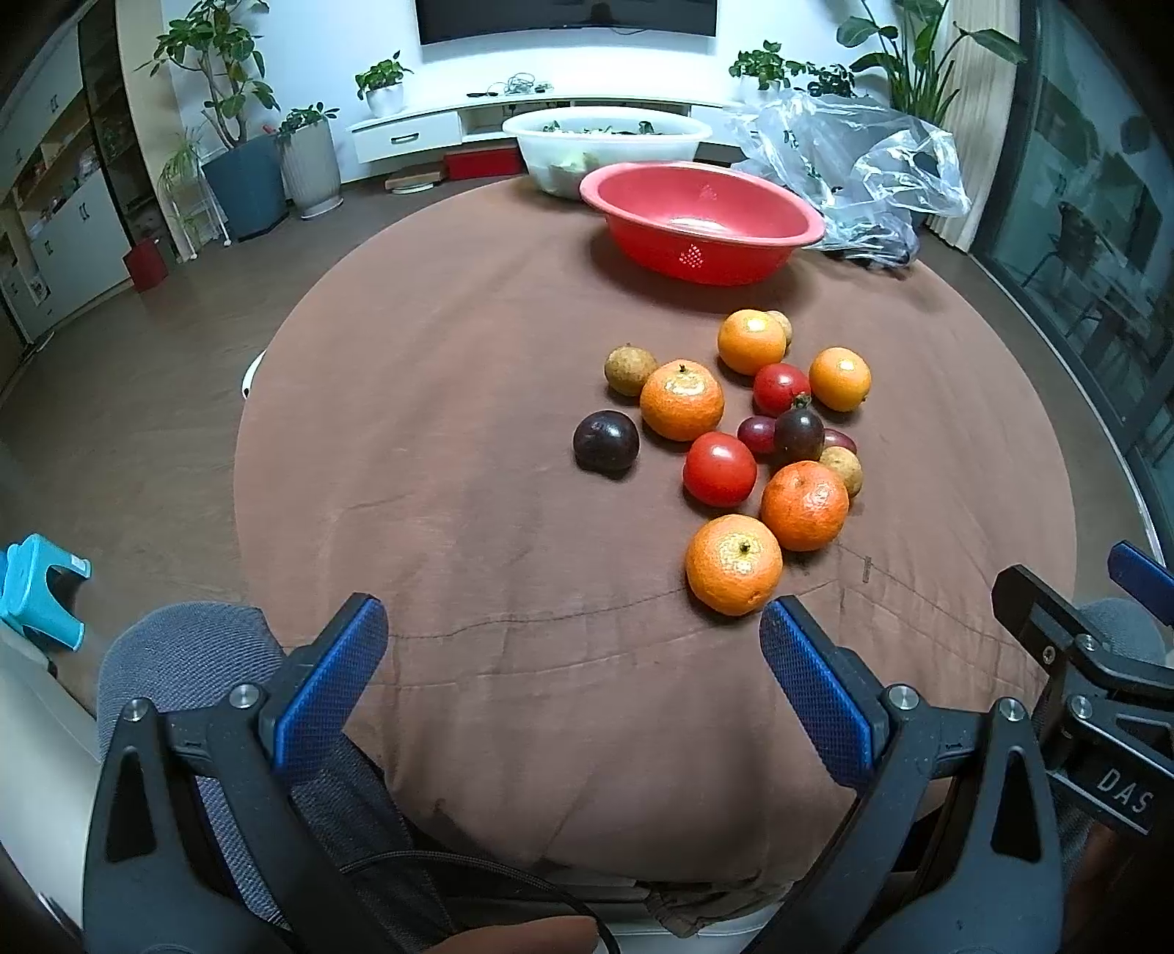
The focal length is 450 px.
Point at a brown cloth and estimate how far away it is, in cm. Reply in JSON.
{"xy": [456, 412], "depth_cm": 23.6}
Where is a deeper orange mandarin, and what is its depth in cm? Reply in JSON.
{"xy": [806, 505], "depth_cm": 16.3}
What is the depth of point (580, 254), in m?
0.34
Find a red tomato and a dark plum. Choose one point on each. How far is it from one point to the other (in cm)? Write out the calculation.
Red tomato: pixel (720, 468), depth ~ 18.1 cm
Dark plum: pixel (606, 442), depth ~ 19.8 cm
Difference in the image plane ~ 4.7 cm
Depth difference = 19.8 - 18.1 = 1.7 cm
Distance = sqrt(difference in the image plane**2 + depth difference**2) = sqrt(4.7**2 + 1.7**2) = 5.0 cm
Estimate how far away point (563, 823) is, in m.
0.12
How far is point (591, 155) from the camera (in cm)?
35.3
